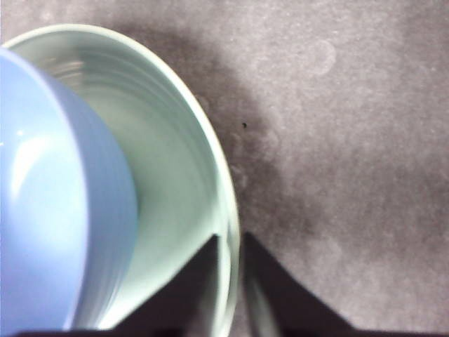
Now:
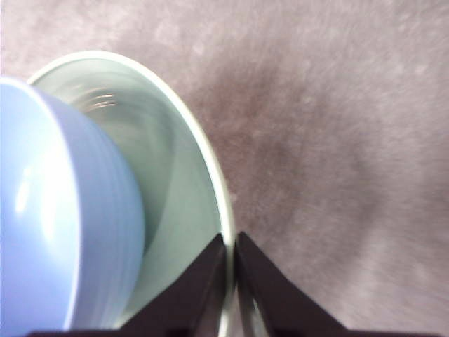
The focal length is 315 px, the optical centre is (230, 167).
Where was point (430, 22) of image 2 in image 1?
out of view
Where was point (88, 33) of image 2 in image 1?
out of view
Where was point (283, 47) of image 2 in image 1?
out of view
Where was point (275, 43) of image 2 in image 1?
out of view
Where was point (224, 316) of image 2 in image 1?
moved
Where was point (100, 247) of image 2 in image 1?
moved
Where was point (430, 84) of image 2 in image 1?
out of view
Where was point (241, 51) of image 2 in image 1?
out of view
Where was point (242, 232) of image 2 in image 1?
on the gripper
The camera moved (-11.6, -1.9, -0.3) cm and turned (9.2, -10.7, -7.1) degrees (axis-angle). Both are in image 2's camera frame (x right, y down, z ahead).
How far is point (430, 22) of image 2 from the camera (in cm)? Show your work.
In image 1: out of view, so can't triangulate
Depth by eye ≈ 19.5 cm
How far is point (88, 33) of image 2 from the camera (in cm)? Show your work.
In image 1: out of view, so can't triangulate
Depth by eye ≈ 39.2 cm
